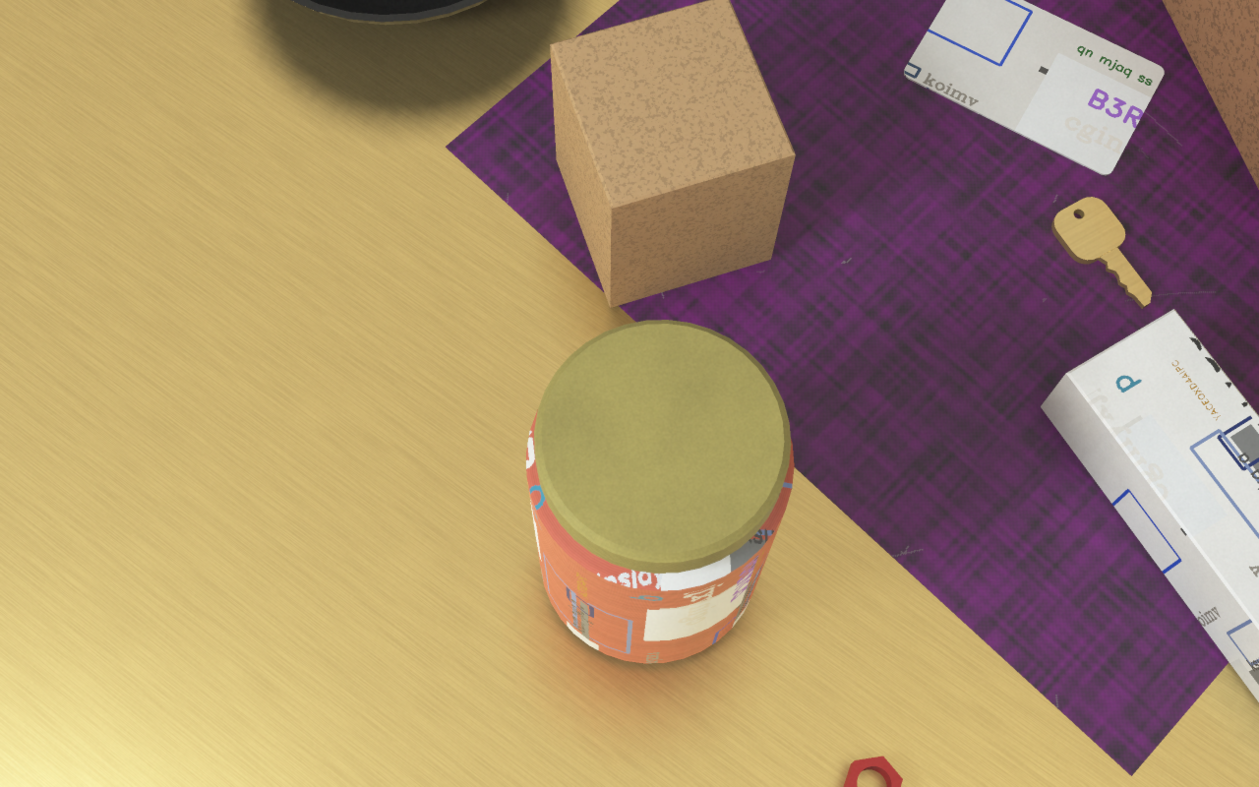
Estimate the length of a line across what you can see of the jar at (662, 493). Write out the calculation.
Actual size ≈ 7.0 cm
Opposite edges: (528, 442), (774, 536)
Size in pixels = √((774 - 528)² + (536 - 442)²) = 263 px
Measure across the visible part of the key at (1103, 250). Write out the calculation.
Actual size ≈ 4.6 cm
Opposite edges: (1070, 206), (1145, 306)
Size in pixels = √((1145 - 1070)² + (306 - 206)²) = 125 px
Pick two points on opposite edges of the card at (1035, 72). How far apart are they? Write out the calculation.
Actual size ≈ 8.6 cm
Opposite edges: (933, 22), (1137, 123)
Size in pixels = √((1137 - 933)² + (123 - 22)²) = 228 px
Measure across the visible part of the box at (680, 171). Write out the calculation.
Actual size ≈ 9.6 cm
Opposite edges: (634, 20), (712, 276)
Size in pixels = √((712 - 634)² + (276 - 20)²) = 268 px
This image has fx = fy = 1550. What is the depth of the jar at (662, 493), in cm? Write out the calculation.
Distance from the camera = focal length · actual size / size in pixels = 1550 · 7.0 / 263 = 41.3 cm
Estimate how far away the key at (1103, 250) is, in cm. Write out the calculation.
Distance from the camera = focal length · actual size / size in pixels = 1550 · 4.6 / 125 = 57.0 cm
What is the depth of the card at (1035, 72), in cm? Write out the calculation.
Distance from the camera = focal length · actual size / size in pixels = 1550 · 8.6 / 228 = 58.5 cm
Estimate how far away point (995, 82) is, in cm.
58.5
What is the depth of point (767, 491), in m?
0.40
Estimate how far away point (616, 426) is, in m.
0.40
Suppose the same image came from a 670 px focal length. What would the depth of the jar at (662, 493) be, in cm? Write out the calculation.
Distance from the camera = focal length · actual size / size in pixels = 670 · 7.0 / 263 = 17.8 cm
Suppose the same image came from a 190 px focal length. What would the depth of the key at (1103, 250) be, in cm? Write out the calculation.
Distance from the camera = focal length · actual size / size in pixels = 190 · 4.6 / 125 = 7.0 cm
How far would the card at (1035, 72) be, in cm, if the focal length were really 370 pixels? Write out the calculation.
Distance from the camera = focal length · actual size / size in pixels = 370 · 8.6 / 228 = 14.0 cm
